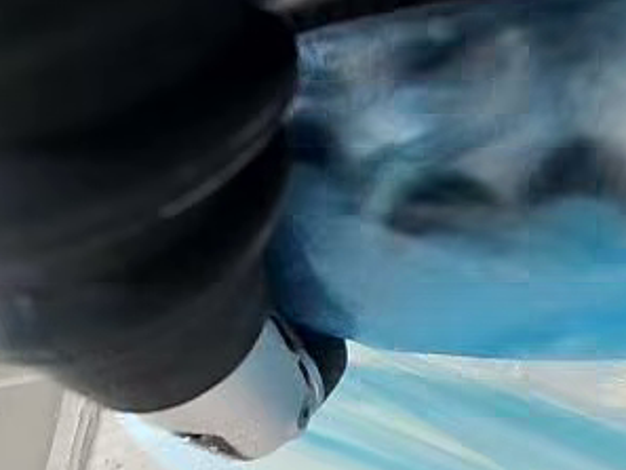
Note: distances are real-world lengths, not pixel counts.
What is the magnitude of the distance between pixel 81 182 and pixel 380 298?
65mm

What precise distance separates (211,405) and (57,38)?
54mm

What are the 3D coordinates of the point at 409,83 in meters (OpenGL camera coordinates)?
(0.012, 0.019, -0.080)

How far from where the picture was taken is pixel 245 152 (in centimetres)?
5.4

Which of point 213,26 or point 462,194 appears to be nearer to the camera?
point 213,26

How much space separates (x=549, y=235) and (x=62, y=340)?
5.6 centimetres

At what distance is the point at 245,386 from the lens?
85mm

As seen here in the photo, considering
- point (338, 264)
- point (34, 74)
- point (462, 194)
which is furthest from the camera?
point (338, 264)

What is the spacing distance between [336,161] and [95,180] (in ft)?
0.145

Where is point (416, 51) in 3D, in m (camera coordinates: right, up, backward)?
(0.012, 0.022, -0.077)

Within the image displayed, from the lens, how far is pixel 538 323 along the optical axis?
100 mm

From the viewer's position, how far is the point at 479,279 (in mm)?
96

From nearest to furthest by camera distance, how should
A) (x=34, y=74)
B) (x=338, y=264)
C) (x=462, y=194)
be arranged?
1. (x=34, y=74)
2. (x=462, y=194)
3. (x=338, y=264)

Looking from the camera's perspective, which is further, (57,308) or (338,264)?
(338,264)

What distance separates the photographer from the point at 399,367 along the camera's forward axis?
116 millimetres

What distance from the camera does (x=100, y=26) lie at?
0.135 ft

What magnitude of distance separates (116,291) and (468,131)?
4.6cm

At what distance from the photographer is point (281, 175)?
64 mm

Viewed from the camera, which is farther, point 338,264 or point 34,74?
point 338,264

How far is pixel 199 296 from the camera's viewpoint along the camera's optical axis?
0.205 ft

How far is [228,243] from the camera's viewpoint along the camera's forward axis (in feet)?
0.198

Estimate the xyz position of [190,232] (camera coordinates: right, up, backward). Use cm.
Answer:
(-1.0, 0.0, -5.7)
